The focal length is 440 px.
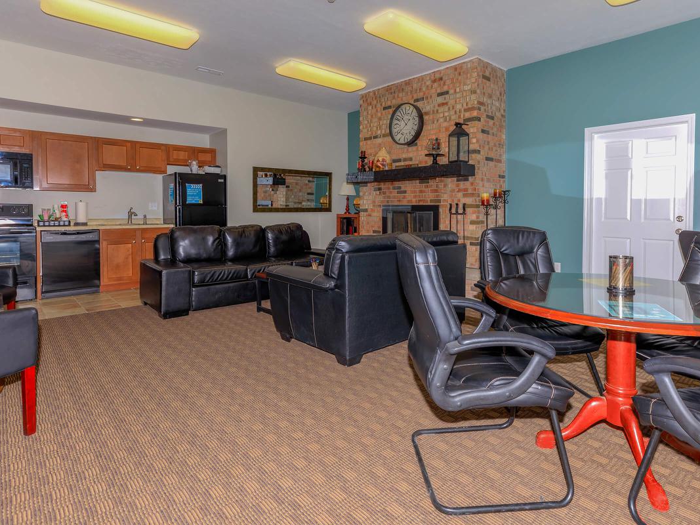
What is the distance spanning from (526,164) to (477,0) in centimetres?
225

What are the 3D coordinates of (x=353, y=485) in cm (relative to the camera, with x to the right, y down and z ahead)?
(2, 88, 175)

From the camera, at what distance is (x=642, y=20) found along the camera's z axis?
4248mm

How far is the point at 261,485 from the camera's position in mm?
1748

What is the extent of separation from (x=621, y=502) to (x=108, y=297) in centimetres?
564

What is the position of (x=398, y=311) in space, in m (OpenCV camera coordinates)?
(0.36, 0.37, 3.33)

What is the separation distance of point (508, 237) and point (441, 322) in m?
1.68

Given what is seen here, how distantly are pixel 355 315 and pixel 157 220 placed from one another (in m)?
5.02

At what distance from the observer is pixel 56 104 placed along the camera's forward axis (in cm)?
528

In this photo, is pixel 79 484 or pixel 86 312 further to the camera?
pixel 86 312

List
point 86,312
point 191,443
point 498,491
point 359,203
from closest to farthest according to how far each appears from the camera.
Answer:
point 498,491 → point 191,443 → point 86,312 → point 359,203

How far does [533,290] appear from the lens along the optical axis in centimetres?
213

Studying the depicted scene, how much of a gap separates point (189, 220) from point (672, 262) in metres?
5.91

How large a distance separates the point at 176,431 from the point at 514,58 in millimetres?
5307

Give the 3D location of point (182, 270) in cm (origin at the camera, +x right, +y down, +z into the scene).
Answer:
(-171, 8, 453)

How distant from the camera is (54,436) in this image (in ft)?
6.89

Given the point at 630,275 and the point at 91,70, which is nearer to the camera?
the point at 630,275

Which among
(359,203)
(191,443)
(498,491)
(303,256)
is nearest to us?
(498,491)

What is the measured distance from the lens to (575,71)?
16.6ft

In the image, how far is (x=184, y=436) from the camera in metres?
2.12

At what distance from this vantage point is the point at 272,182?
24.4 ft

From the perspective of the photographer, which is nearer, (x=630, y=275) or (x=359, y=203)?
(x=630, y=275)

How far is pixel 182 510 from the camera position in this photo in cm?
159
